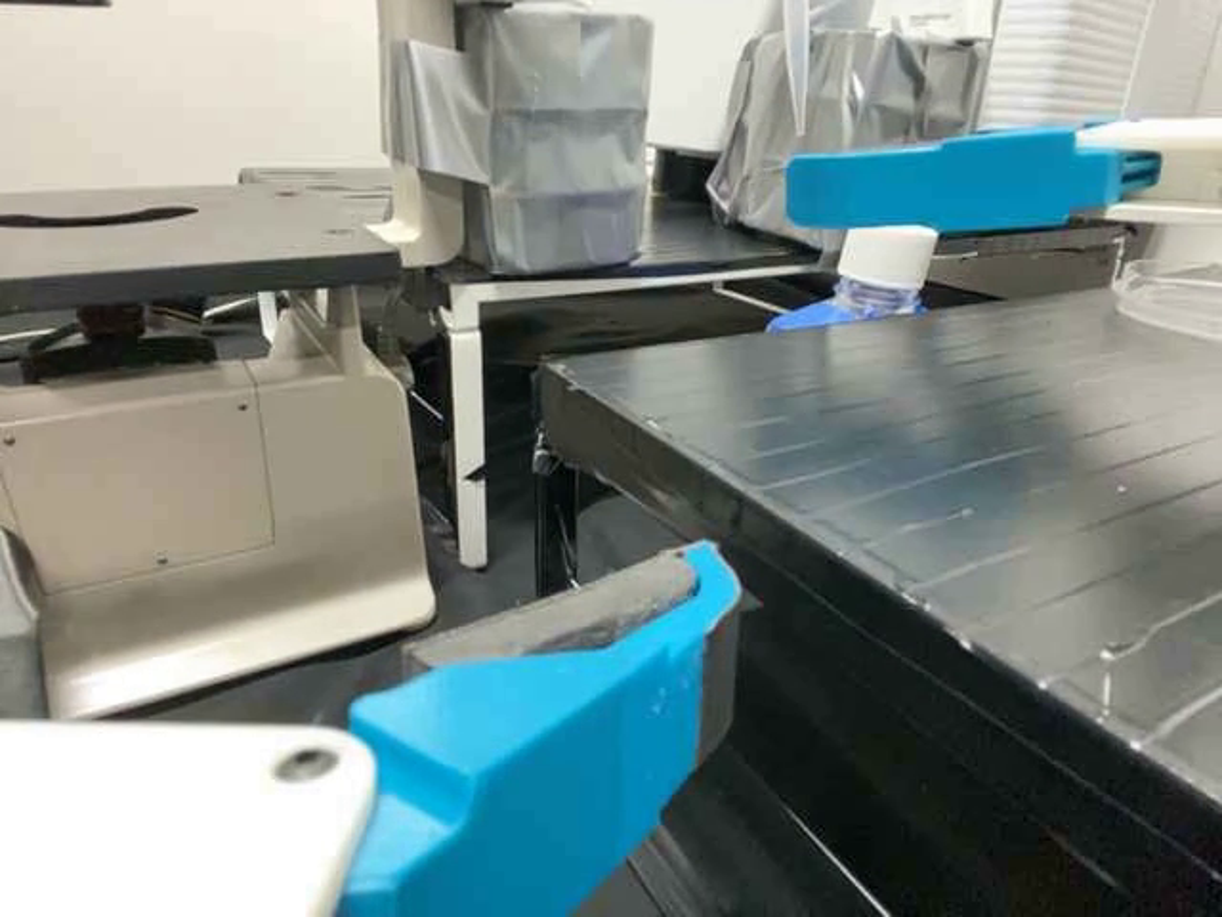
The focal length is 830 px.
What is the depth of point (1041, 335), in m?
0.346
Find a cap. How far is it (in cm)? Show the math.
Position in the image: (888, 256)
Endpoints: (841, 256), (930, 256)
Span in the image = 930 - 841 = 89 px
Physical span ~ 3.9 cm
Depth = focal length * physical span / span in the image = 830 * 3.9 / 89 = 36.4 cm
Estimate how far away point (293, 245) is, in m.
0.314
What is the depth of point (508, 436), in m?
0.608
